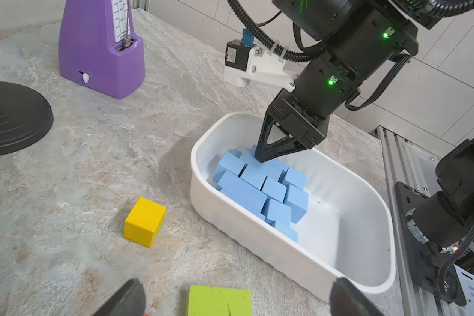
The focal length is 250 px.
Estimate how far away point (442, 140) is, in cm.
58.7
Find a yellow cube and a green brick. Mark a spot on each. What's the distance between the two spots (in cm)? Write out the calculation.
Yellow cube: at (144, 221), depth ≈ 23.7 cm
Green brick: at (218, 309), depth ≈ 21.9 cm
Difference across the image ≈ 9.7 cm
Depth difference = 23.7 − 21.9 = 1.8 cm
Distance = √(difference across the image² + depth difference²) = √(9.7² + 1.8²) = 9.9 cm
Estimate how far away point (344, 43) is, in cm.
22.1
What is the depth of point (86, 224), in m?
0.246
